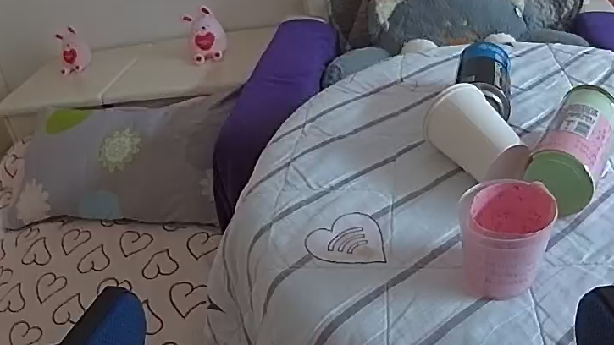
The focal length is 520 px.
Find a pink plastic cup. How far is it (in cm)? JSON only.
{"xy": [506, 219], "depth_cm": 37.0}
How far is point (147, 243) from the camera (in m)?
1.097
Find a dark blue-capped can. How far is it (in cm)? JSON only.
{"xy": [484, 67], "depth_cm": 55.6}
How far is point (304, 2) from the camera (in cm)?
148.6
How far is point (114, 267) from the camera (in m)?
1.039
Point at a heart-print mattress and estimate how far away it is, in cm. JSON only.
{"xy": [3, 295], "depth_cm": 98.3}
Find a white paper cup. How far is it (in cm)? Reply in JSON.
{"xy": [464, 128], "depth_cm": 47.3}
